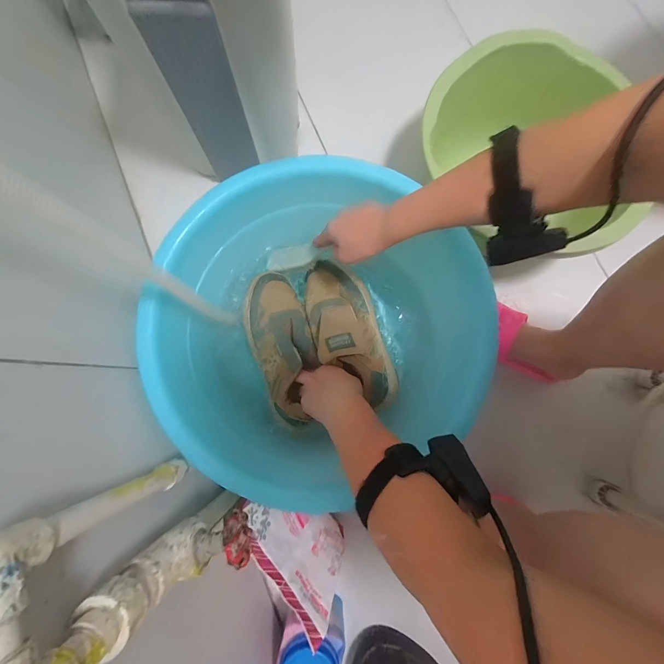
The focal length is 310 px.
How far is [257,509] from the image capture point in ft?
1.249

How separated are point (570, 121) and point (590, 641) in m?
0.321

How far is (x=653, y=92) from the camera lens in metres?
0.204

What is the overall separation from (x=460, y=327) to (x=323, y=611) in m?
0.404

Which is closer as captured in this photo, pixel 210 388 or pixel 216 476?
pixel 216 476

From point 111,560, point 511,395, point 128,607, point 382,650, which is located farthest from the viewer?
point 511,395

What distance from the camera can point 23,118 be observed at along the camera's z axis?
1.802 ft

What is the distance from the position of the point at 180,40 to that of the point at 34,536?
0.480 m

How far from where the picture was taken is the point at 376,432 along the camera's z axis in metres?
0.324

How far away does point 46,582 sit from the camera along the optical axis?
0.220m

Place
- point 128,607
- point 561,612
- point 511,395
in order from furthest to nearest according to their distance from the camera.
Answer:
point 511,395 > point 128,607 > point 561,612

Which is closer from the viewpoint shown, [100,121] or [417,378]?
[417,378]

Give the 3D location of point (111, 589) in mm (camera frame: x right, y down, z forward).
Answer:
(-155, 181, 221)

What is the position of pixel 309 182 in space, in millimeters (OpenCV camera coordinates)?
(-32, -217, 456)

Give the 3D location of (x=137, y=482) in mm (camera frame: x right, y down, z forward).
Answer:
(-176, 136, 284)

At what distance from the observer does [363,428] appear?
13.20 inches

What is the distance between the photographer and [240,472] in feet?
1.253

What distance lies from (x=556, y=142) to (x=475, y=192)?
66 mm

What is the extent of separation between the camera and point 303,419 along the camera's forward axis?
0.454 metres

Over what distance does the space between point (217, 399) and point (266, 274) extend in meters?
0.219

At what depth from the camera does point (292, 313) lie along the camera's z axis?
52.2 centimetres

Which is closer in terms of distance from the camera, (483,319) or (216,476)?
(216,476)

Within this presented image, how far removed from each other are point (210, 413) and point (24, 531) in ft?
0.811
